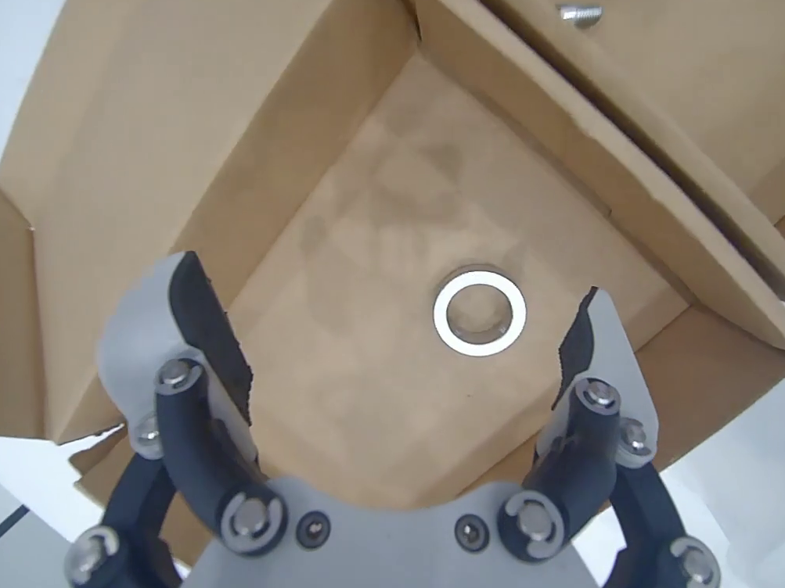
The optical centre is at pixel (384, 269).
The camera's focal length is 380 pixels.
Using a camera-centered coordinate system with x right, y down, z forward, where is the washer, in m?
(0.041, 0.004, 0.199)
